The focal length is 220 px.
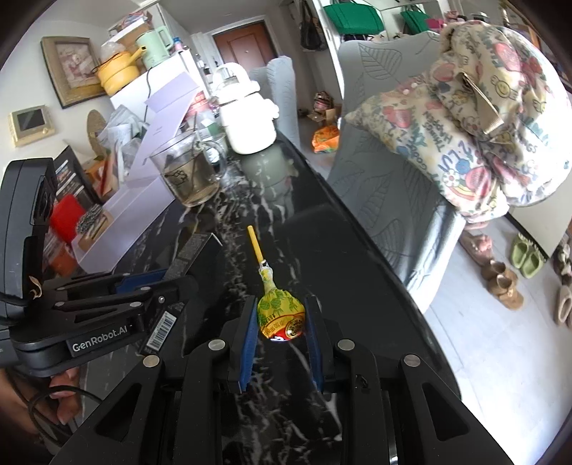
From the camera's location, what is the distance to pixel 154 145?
403 mm

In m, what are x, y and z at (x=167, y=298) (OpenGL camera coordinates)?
(-0.078, -0.037, -0.133)

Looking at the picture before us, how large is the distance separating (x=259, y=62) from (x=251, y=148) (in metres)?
3.815

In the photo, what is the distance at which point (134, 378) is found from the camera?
0.171 feet

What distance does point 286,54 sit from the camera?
2.478 m

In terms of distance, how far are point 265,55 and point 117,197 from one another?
3872 millimetres

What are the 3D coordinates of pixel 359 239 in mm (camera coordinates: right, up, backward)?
(73, 4, -196)

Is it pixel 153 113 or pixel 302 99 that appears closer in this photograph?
pixel 153 113

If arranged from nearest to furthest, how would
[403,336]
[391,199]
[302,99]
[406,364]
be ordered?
[406,364]
[403,336]
[391,199]
[302,99]

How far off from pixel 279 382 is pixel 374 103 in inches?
13.65

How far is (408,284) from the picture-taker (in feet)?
1.022

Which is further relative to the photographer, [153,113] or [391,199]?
[153,113]

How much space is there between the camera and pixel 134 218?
329mm

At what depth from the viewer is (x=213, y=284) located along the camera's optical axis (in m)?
0.210

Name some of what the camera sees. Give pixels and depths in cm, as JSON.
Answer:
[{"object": "lollipop", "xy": [280, 317], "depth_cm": 10.4}]

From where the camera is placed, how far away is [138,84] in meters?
0.740

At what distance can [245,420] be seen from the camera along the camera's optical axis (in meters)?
0.113

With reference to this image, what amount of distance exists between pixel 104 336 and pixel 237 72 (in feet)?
1.369
